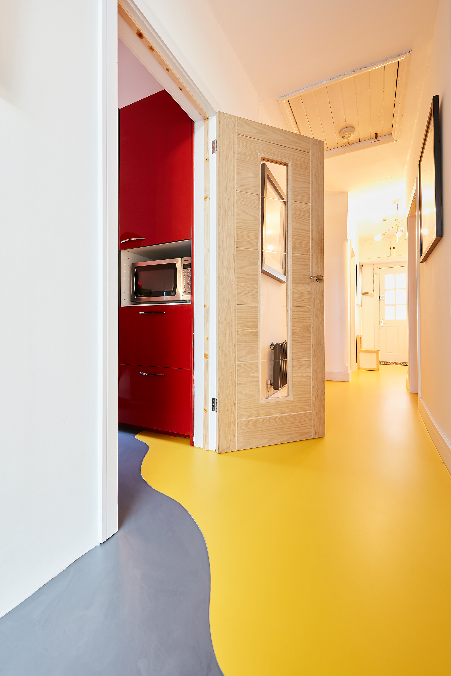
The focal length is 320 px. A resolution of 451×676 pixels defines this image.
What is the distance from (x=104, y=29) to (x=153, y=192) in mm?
1100

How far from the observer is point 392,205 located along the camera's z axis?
505cm

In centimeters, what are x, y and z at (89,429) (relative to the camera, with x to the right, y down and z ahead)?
(-41, 28, 97)

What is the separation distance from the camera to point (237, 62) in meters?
2.19

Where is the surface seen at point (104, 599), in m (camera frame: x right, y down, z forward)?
(-0.30, 0.64, 0.78)

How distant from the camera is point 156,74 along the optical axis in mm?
1511

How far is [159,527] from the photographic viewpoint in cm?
109

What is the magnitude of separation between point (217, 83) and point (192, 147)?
38 centimetres

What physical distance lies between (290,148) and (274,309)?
3.31 feet

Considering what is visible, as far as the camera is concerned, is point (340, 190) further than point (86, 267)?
Yes

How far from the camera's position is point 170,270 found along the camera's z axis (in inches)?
80.7

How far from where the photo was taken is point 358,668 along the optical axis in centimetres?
62

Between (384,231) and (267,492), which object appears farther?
(384,231)

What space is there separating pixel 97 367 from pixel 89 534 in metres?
0.51

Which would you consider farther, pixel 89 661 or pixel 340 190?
pixel 340 190

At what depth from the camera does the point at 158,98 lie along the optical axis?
2.11 meters

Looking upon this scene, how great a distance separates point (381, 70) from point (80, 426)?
3048 mm

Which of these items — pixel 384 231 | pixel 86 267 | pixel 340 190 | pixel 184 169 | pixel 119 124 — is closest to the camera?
pixel 86 267

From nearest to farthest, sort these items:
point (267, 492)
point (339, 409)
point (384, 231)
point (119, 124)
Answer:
point (267, 492) → point (119, 124) → point (339, 409) → point (384, 231)

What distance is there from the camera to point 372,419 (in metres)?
2.49

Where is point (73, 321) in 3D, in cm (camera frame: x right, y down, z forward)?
(-44, -5, 92)

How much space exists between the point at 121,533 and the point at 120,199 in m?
2.05

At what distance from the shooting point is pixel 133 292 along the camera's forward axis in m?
2.23
